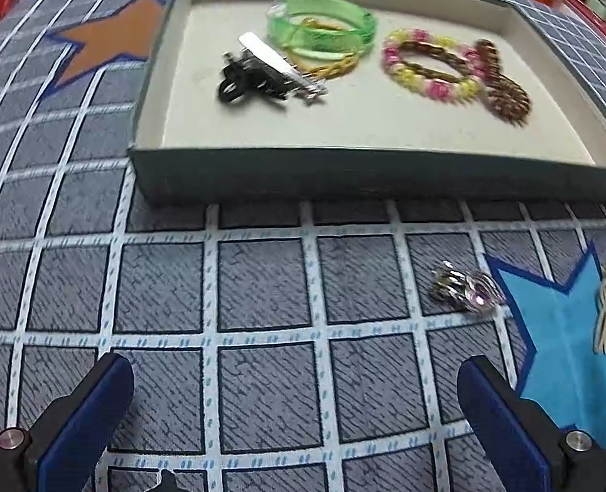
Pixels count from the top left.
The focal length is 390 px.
- How far from the camera would you say the spot at (324, 6) is? Roughly is fine.
- The depth is 24 centimeters.
- Compare the depth of the spot at (340, 324) and the spot at (81, 98); which is closer to the camera?
- The spot at (340, 324) is closer to the camera.
- Depth-wise, the spot at (3, 156) or the spot at (377, 393): which comes first?
- The spot at (377, 393) is the nearer one.
- depth from camera for the spot at (593, 336)
Roughly is fine.
- The spot at (593, 336) sits about 15 centimeters away.
